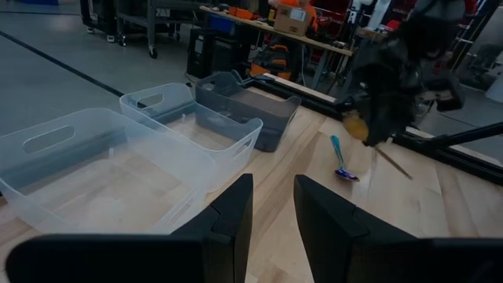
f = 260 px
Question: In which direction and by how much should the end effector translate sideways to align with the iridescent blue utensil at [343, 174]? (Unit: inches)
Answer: right 6.0 inches

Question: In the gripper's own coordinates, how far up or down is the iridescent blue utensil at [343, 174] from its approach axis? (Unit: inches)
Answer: down 6.1 inches

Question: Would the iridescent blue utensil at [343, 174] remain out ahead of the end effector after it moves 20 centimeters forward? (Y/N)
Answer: Y

